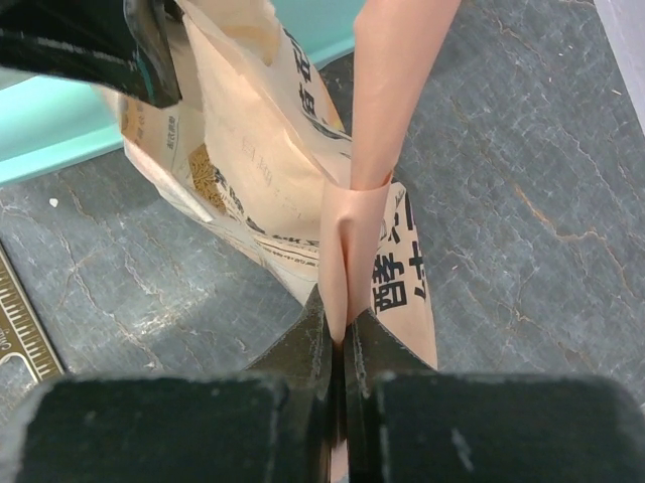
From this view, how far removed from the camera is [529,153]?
1.414ft

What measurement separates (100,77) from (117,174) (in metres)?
0.225

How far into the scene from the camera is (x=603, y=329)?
17.90 inches

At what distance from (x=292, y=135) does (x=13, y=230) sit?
35.0cm

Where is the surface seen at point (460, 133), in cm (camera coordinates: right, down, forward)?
(13.5, -10.6, 41.9)

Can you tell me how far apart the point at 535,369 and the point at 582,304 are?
8.7 centimetres

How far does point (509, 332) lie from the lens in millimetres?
437

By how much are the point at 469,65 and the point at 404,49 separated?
15.83 inches

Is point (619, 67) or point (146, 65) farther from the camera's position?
point (619, 67)

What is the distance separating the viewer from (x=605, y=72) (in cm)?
44.0

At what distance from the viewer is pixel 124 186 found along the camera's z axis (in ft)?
1.233

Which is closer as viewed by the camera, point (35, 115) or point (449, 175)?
point (35, 115)

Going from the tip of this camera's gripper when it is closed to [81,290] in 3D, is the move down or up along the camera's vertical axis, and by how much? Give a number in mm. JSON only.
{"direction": "down", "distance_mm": 23}

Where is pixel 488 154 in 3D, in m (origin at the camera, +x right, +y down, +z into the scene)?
(0.166, -0.087, 0.424)

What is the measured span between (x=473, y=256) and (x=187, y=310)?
276mm

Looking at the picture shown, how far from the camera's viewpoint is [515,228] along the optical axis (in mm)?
433

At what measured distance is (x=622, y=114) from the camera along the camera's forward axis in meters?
0.445

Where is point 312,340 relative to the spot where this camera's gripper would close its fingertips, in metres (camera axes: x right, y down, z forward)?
(-0.008, 0.004, -0.055)

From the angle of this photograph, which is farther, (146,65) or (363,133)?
(146,65)

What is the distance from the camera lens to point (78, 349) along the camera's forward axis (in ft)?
1.234

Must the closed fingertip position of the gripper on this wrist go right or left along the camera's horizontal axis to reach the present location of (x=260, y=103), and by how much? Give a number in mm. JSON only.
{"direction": "left", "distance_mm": 22}

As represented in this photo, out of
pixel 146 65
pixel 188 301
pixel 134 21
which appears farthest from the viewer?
pixel 188 301

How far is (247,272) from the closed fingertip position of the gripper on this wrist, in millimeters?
257

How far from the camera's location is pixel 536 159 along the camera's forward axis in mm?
433

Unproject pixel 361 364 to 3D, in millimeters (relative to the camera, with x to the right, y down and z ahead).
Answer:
(7, 23, 81)

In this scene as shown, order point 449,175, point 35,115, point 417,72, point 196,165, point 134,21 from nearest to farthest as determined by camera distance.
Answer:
point 417,72
point 134,21
point 196,165
point 35,115
point 449,175

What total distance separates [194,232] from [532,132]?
0.346m
